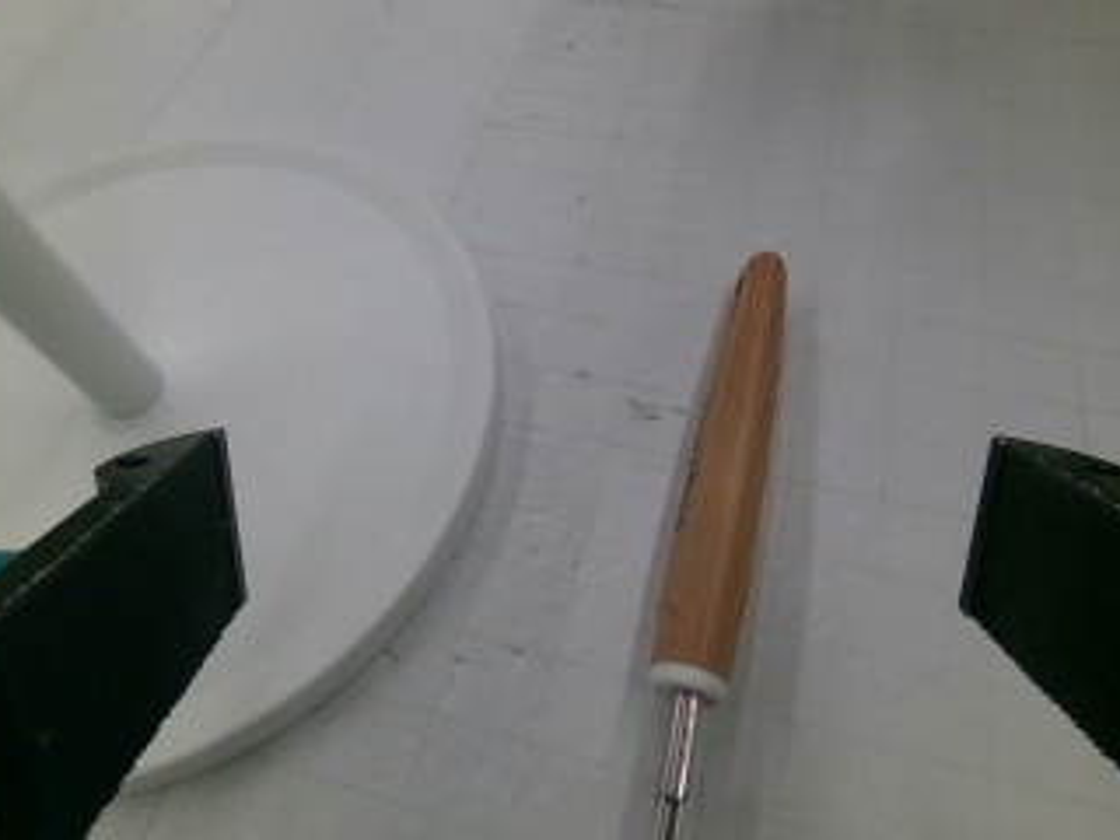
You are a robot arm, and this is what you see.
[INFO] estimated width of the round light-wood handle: 1.8cm
